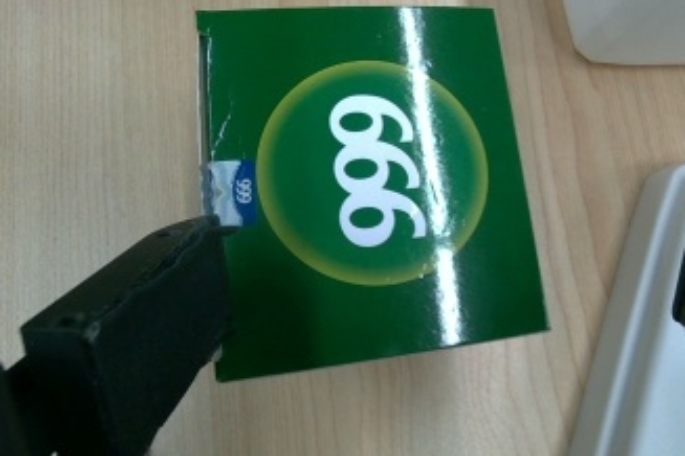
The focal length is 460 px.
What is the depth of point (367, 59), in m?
0.112
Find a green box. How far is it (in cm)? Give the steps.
Pixel: (363, 172)
Endpoints: (357, 9), (382, 355)
Span in the image = sqrt((382 - 357)**2 + (355 - 9)**2) = 347 px
True span ~ 8.4 cm
Distance = focal length * true span / span in the image = 460 * 8.4 / 347 = 11.1 cm
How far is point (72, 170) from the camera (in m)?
0.166
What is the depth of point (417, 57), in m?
0.114
